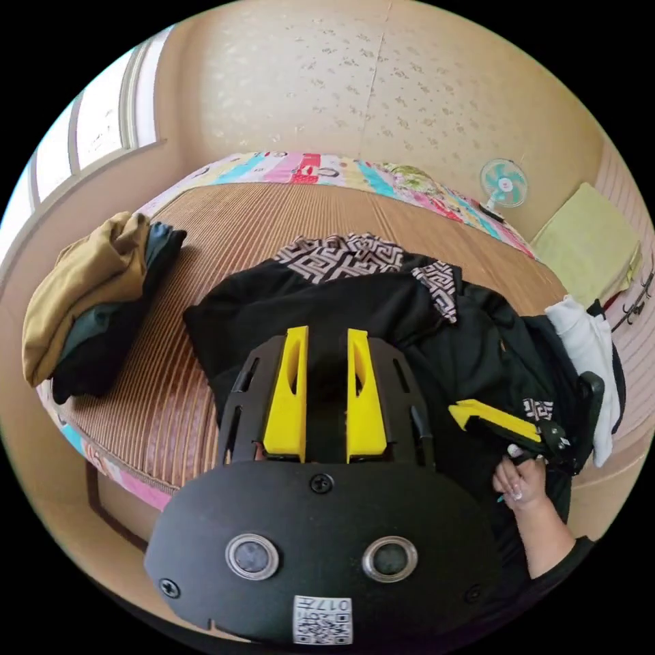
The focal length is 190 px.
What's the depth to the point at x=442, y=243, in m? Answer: 0.469 m.
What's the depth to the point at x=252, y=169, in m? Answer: 0.674 m.
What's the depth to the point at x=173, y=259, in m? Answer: 0.288 m.
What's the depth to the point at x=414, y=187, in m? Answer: 0.841 m.
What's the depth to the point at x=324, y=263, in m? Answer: 0.293 m.
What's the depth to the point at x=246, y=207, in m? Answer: 0.428 m.
